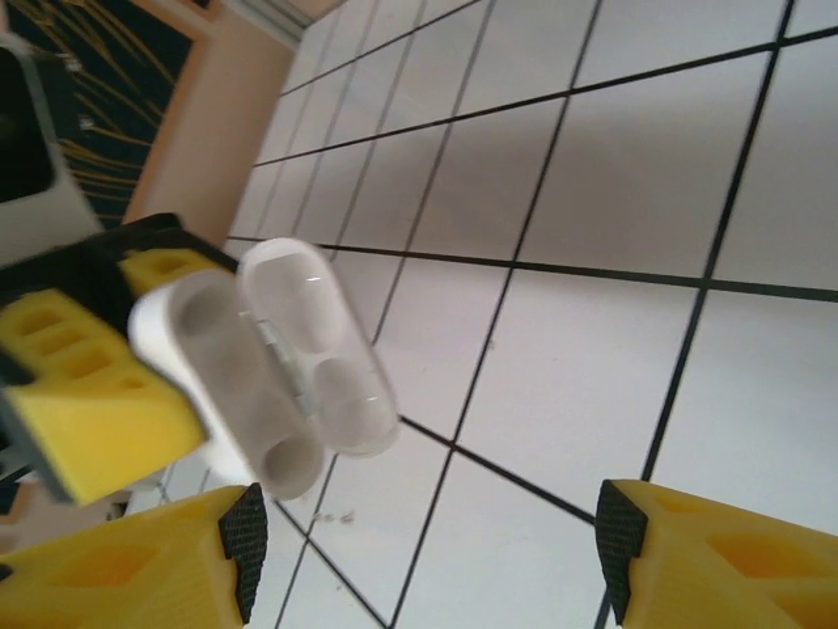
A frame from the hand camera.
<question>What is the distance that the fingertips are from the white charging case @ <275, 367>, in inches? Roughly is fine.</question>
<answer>2</answer>
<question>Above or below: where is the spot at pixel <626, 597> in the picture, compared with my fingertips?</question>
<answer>below</answer>
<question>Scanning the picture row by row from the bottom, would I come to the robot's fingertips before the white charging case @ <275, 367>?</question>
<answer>yes</answer>
